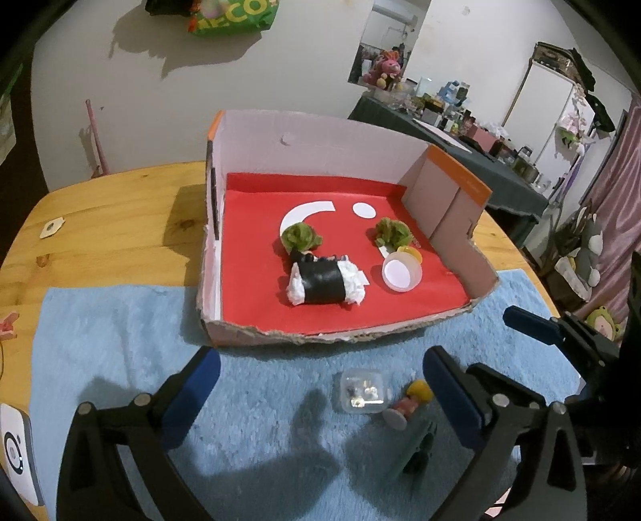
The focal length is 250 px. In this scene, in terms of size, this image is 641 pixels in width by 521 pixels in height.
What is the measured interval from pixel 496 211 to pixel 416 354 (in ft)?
4.484

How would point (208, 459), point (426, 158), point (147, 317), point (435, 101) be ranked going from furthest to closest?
point (435, 101), point (426, 158), point (147, 317), point (208, 459)

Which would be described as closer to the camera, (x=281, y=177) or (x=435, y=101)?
(x=281, y=177)

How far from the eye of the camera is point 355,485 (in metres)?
0.120

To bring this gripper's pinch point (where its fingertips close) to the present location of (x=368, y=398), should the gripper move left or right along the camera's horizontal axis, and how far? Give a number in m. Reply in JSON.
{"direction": "right", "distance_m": 0.035}

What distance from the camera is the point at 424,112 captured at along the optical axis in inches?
36.52

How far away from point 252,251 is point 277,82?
3.497ft

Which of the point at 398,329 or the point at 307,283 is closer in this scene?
the point at 398,329

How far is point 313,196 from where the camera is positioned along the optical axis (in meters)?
0.305

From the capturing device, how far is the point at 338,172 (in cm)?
29.5

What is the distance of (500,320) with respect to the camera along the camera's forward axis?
0.247 metres

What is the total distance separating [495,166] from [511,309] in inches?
41.75

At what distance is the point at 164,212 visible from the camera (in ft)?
0.792

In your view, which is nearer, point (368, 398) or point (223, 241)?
point (368, 398)

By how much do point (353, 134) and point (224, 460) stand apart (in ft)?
1.111

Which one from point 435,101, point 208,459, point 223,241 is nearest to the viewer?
point 208,459

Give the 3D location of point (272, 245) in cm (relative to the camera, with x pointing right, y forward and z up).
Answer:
(-4.7, 23.5, 3.3)

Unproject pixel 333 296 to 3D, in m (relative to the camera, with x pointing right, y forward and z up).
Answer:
(0.010, 0.193, -0.014)

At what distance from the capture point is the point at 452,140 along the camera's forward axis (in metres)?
0.726

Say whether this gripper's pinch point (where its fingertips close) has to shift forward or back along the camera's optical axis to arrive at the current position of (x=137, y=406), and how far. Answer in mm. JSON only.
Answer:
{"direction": "back", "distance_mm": 74}

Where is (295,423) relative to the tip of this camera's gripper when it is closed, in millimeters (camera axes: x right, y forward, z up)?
(-17, 12, -61)

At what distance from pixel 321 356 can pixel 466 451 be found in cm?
15.7

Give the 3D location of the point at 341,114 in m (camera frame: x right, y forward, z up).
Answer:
(0.109, 1.056, 0.841)

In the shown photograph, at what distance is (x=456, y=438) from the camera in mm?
150

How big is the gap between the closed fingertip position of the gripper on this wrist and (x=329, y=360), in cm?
5.3

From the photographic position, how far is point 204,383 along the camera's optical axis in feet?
0.285

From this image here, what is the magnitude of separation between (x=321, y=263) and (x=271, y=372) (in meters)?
0.092
